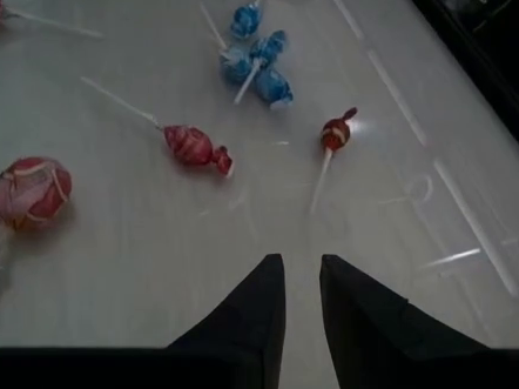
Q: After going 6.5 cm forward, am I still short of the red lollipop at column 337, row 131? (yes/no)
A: Yes.
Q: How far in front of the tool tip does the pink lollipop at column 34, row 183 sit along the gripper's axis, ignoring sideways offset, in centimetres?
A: About 5.1 cm.
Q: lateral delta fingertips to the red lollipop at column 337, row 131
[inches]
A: 1.4 in to the right.
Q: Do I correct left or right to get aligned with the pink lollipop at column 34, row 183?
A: Left.
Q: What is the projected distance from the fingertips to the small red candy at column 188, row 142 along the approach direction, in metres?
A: About 0.106 m.
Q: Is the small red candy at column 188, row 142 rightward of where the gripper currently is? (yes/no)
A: No.
